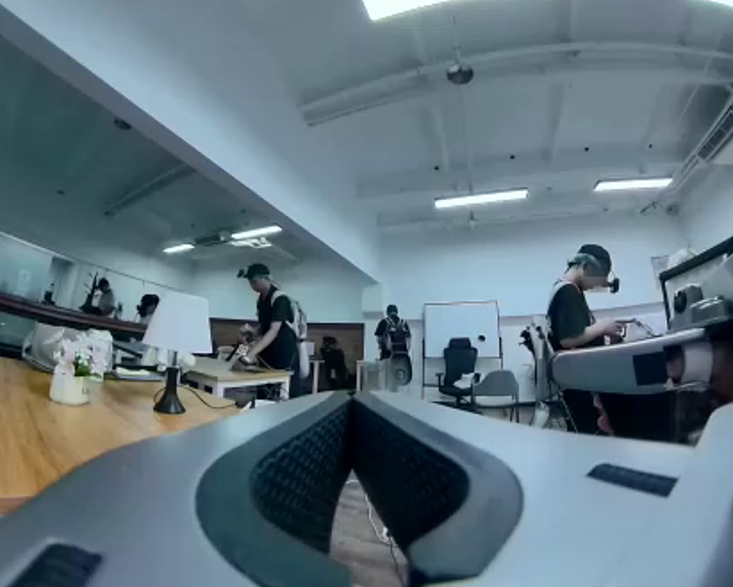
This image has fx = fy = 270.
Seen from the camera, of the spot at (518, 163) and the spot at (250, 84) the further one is the spot at (518, 163).
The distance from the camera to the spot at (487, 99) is 2.32 m.
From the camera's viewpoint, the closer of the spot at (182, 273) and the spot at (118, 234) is the spot at (118, 234).
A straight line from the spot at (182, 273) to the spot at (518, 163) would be 7.25 m long.
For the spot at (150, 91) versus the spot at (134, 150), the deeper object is the spot at (134, 150).
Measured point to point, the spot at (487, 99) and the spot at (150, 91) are 3.04 m apart.
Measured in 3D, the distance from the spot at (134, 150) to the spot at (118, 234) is 2.53 m.
